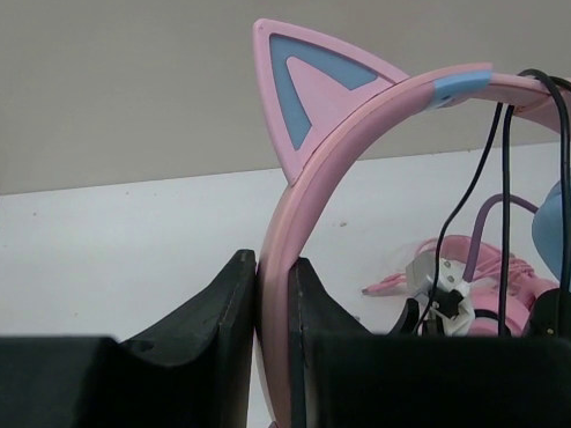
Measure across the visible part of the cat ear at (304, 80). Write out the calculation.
True size ≈ 3.9 cm
Opposite edges: (254, 26), (342, 121)
Apparent size = √((342 − 254)² + (121 − 26)²) = 129 px
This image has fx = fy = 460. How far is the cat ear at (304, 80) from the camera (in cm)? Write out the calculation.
Distance = focal length × true size ÷ apparent size = 460 × 3.9 ÷ 129 = 13.9 cm
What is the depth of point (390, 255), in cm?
71.0
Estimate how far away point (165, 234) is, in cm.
72.6
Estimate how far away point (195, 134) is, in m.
0.740
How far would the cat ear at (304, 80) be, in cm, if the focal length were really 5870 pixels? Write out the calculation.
Distance = focal length × true size ÷ apparent size = 5870 × 3.9 ÷ 129 = 177.5 cm
